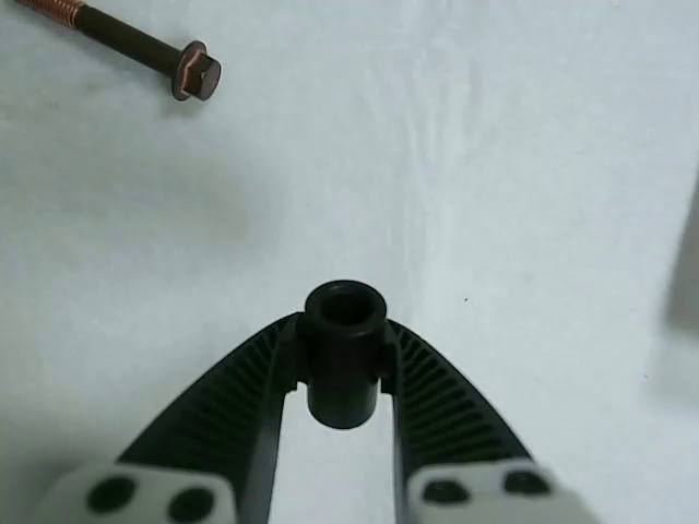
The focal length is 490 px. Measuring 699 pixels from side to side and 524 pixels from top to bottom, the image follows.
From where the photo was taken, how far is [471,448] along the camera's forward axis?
8.6 cm

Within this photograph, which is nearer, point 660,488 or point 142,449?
point 142,449

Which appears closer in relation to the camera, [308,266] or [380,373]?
[380,373]

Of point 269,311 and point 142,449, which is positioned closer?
point 142,449

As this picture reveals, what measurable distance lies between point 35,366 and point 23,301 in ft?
0.08

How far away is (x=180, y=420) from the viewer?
9.2cm

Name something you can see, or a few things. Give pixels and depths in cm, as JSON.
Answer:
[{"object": "upright black sleeve", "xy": [344, 360], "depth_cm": 12.2}, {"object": "dark bolt", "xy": [132, 45], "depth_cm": 16.0}]

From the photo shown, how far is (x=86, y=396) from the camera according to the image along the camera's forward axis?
19.2 cm

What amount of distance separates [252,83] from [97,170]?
0.208 ft

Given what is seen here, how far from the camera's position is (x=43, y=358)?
18.8 cm

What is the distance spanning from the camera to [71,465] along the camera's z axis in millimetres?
198

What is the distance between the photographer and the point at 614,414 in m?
0.21

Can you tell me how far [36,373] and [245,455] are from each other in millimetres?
149

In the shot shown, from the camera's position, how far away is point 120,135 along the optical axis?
174 mm

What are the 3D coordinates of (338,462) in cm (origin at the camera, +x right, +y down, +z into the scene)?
(-0.9, 8.3, 20.4)

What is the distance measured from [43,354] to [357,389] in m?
0.13

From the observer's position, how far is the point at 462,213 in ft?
0.61

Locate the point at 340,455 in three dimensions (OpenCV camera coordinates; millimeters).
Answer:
(-8, 80, 203)
